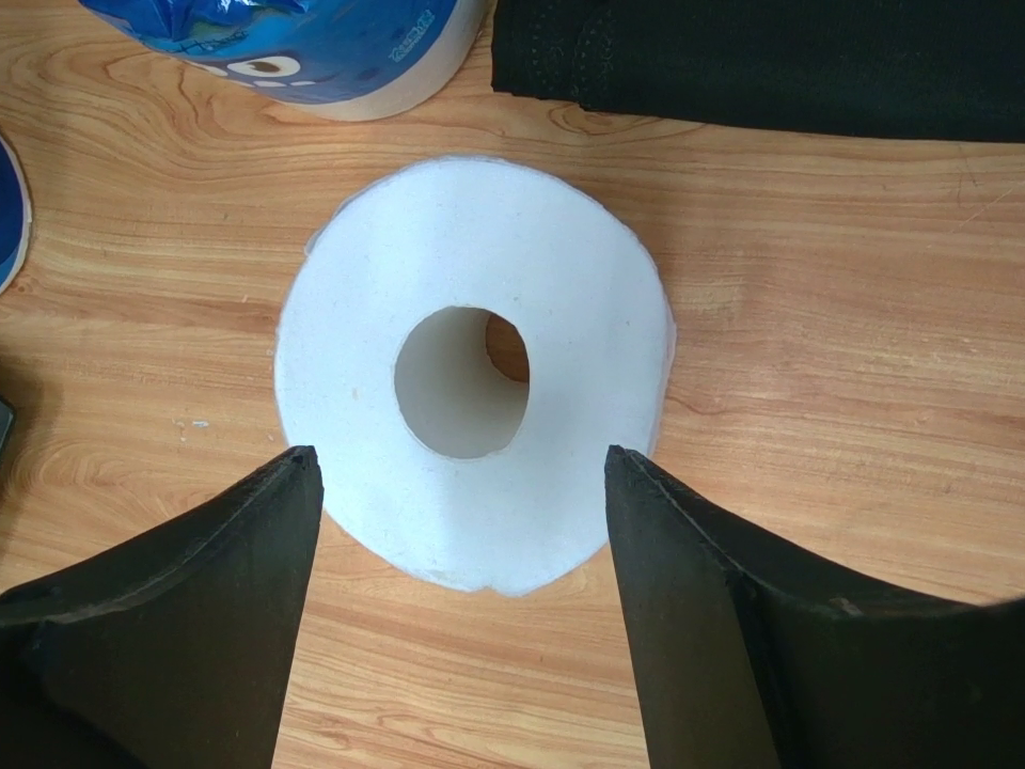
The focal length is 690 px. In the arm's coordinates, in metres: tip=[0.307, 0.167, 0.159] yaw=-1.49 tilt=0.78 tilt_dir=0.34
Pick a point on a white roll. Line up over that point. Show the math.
White roll: pixel (463, 450)
Spot straight below the gripper: (502, 421)
Offset right in the picture: about -0.007 m
Offset up in the picture: about -0.005 m
Picture right, in the arm's axes = (cos(yaw), sin(yaw)) = (cos(-1.49), sin(-1.49)) = (0.081, -0.997)
Picture up, in the arm's axes = (-sin(yaw), cos(yaw)) = (0.997, 0.081)
Move = offset right * picture right + offset up * picture up = -0.007 * (0.081, -0.997) + (-0.005) * (0.997, 0.081) = (-0.006, 0.007) m
Goal = tip + move = (0.307, 0.167) + (-0.006, 0.007) = (0.301, 0.174) m
Distance to move = sqrt((-0.006)^2 + 0.007^2) = 0.009 m
Lined up to begin with (within 0.02 m)? 0.009 < 0.02, so yes
